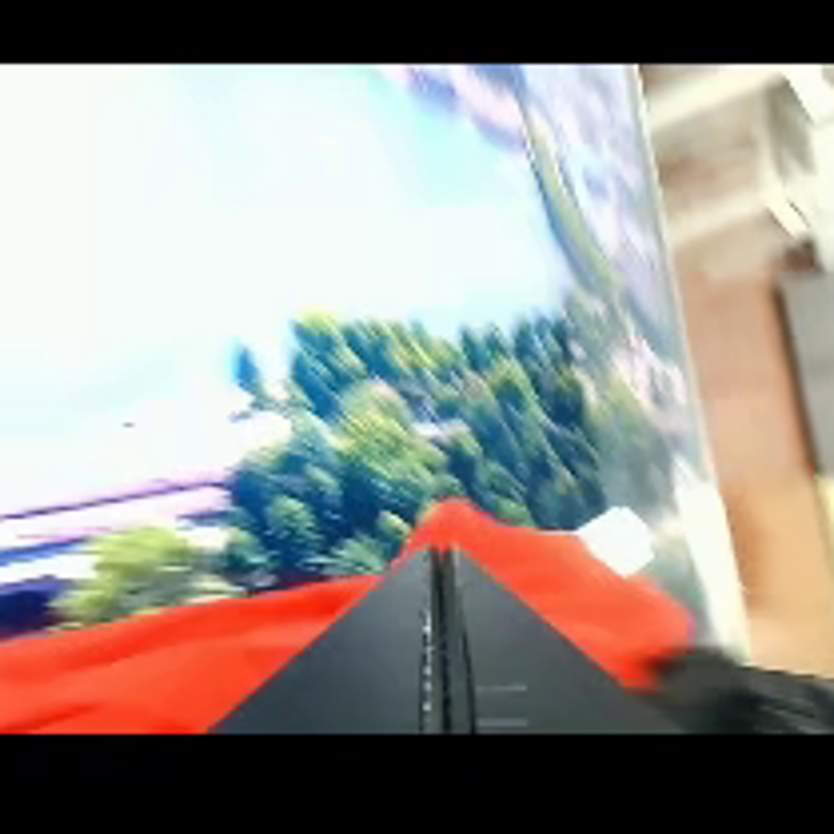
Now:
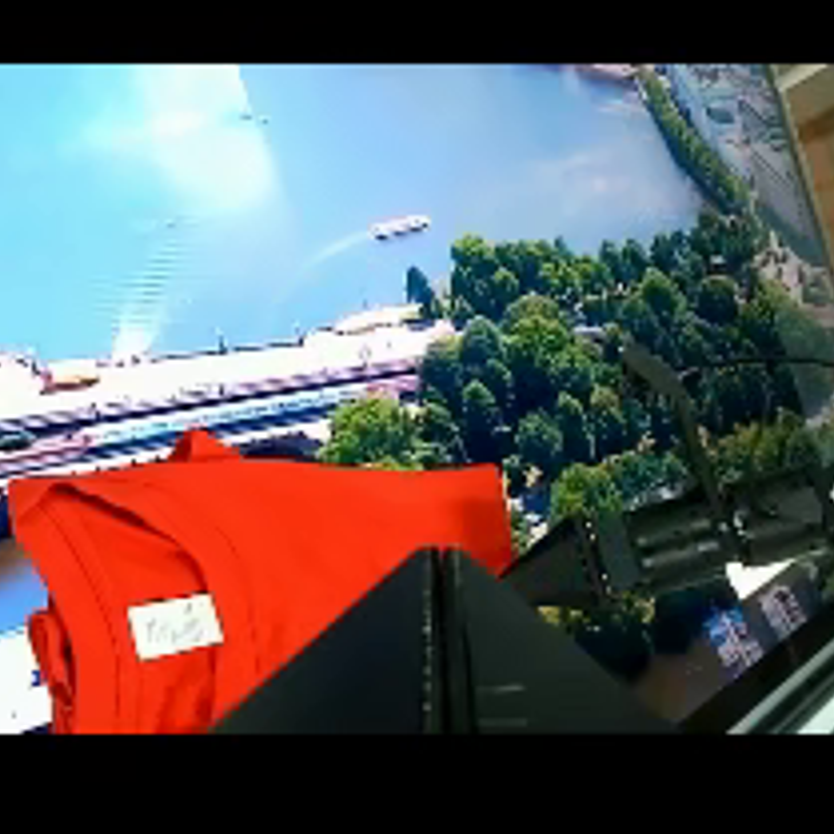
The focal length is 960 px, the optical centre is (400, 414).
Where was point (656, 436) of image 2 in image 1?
hidden
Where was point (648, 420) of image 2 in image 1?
hidden
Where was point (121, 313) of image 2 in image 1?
out of view
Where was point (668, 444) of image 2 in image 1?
hidden
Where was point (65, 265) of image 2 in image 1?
out of view
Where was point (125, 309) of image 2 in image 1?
out of view
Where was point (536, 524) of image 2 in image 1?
hidden
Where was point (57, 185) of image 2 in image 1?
out of view
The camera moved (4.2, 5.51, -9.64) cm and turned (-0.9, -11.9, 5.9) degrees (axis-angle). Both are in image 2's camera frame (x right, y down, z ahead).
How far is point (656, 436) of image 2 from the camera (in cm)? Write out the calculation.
Same point in image 1: hidden, so can't triangulate
Depth by eye ≈ 80.1 cm
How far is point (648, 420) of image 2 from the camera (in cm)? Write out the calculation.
Same point in image 1: hidden, so can't triangulate
Depth by eye ≈ 80.0 cm
